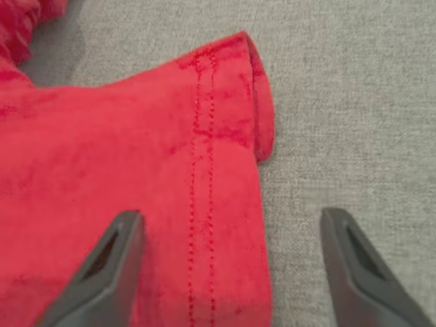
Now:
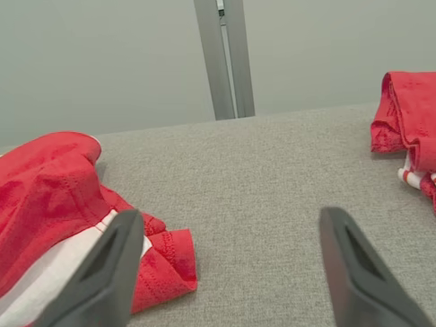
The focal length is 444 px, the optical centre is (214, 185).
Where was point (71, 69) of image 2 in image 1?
out of view
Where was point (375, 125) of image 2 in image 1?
out of view
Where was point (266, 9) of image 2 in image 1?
out of view
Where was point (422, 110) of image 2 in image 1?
out of view
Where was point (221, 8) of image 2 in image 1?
out of view
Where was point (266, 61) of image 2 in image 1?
out of view
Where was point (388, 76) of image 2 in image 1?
out of view
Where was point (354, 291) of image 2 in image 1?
on the gripper
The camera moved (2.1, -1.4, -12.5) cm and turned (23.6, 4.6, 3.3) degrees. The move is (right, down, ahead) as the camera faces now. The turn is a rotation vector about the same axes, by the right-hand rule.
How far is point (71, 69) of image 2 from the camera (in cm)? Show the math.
In image 1: out of view, so can't triangulate
Depth by eye ≈ 78.9 cm
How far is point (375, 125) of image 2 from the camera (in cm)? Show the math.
In image 1: out of view, so can't triangulate
Depth by eye ≈ 36.1 cm
